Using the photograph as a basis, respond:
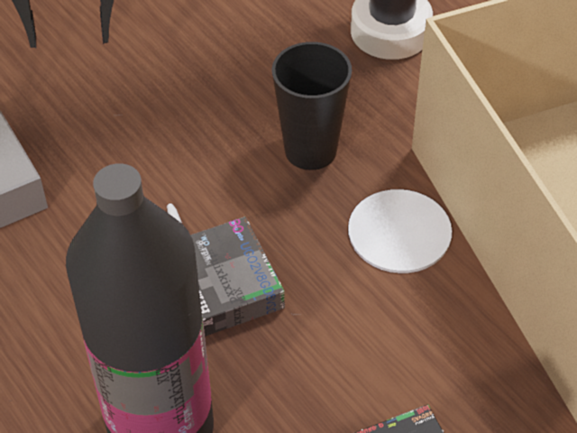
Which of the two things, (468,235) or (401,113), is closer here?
(468,235)

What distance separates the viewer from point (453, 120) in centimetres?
107.0

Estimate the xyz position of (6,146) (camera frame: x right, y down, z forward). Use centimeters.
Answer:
(-26.4, -6.6, 113.7)

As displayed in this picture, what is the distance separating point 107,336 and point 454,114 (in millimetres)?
397

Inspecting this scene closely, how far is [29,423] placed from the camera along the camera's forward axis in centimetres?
100.7

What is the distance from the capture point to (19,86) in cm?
125.3

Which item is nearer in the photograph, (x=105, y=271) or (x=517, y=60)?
(x=105, y=271)

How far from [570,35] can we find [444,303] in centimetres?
28.7

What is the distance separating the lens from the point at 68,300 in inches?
42.69

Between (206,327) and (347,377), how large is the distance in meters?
0.129

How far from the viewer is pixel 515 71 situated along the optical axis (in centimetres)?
115.8

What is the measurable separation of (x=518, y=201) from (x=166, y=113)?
0.404 m

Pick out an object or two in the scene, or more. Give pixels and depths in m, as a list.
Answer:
- box (234, 277): 1.066 m
- coaster (399, 231): 1.126 m

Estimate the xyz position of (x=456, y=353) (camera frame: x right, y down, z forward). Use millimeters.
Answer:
(145, 118, 1047)

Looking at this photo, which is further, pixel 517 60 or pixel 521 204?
pixel 517 60

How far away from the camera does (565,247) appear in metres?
0.928

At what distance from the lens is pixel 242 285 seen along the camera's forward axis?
1060 millimetres

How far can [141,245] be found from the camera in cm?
78.2
